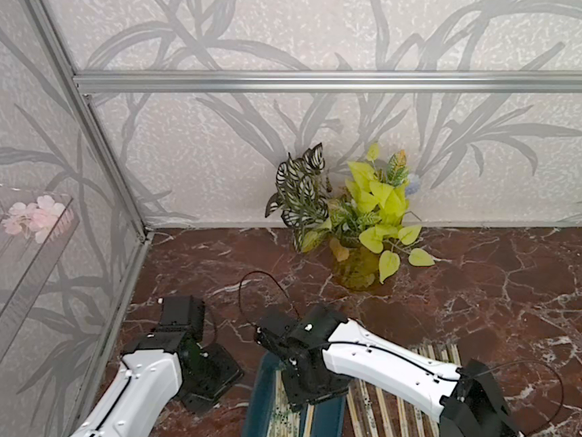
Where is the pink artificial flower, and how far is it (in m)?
(47, 220), 0.770 m
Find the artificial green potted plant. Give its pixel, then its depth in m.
(362, 223), 0.929 m
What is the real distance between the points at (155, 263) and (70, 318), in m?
0.226
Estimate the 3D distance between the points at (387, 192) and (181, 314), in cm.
41.8
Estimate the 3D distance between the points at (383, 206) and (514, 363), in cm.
41.0
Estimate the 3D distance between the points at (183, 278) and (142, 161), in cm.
27.8
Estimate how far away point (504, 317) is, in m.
1.066
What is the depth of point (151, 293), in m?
1.109
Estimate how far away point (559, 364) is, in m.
0.991
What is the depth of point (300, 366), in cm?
69.9
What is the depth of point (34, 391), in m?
0.881
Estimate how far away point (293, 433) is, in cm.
88.7
